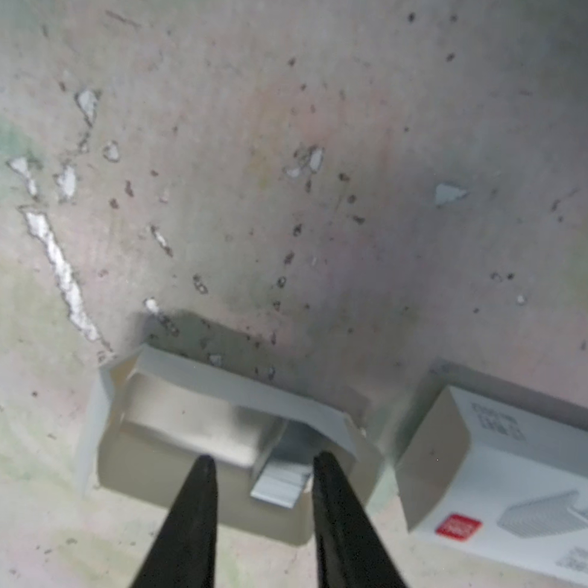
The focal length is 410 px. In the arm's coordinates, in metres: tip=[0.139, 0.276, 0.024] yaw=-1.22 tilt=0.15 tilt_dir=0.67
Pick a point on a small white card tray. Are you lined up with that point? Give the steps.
Small white card tray: at (222, 379)
Spot straight below the gripper: (256, 463)
Error right in the picture ≈ -0.009 m
Error up in the picture ≈ 0.017 m
Picture right, in the arm's axes = (cos(yaw), sin(yaw)) = (cos(-1.22), sin(-1.22)) = (0.344, -0.939)
Picture up, in the arm's axes = (-sin(yaw), cos(yaw)) = (0.939, 0.344)
Move = error right · picture right + error up · picture up = -0.009 · (0.344, -0.939) + 0.017 · (0.939, 0.344) = (0.013, 0.014) m
Target = tip + move = (0.139, 0.276) + (0.013, 0.014) = (0.152, 0.290) m
Distance to move = √(0.013² + 0.014²) = 0.019 m
Lined up (within 0.02 m)? 0.019 < 0.02, so yes
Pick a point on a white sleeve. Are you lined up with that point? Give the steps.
White sleeve: at (535, 496)
Spot straight below the gripper: (256, 463)
Error right in the picture ≈ 0.064 m
Error up in the picture ≈ -0.003 m
Picture right, in the arm's axes = (cos(yaw), sin(yaw)) = (cos(-1.22), sin(-1.22)) = (0.344, -0.939)
Picture up, in the arm's axes = (-sin(yaw), cos(yaw)) = (0.939, 0.344)
Move = error right · picture right + error up · picture up = 0.064 · (0.344, -0.939) + (-0.003) · (0.939, 0.344) = (0.019, -0.061) m
Target = tip + move = (0.139, 0.276) + (0.019, -0.061) = (0.158, 0.215) m
Distance to move = √(0.019² + (-0.061)²) = 0.064 m
Lined up (within 0.02 m)? 0.064 ≥ 0.02, so no
